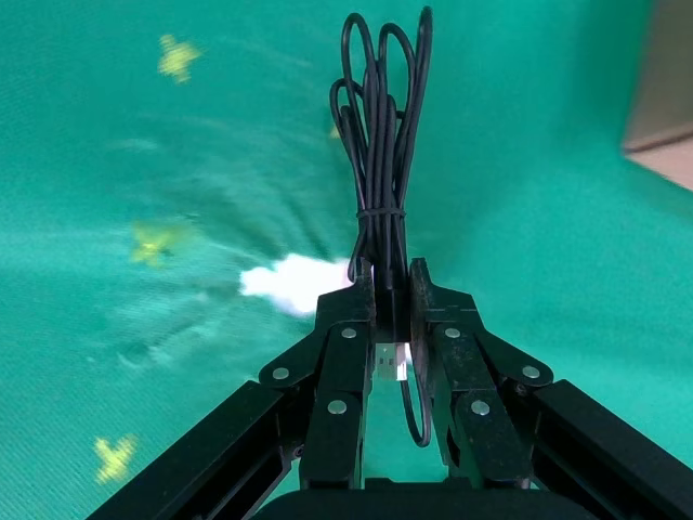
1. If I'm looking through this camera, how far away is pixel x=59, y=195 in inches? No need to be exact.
6 inches.
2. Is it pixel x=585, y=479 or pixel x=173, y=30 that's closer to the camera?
Pixel x=585, y=479.
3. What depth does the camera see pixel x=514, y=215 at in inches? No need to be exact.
8 inches.
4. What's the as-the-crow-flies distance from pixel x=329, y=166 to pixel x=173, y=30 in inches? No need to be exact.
3 inches.
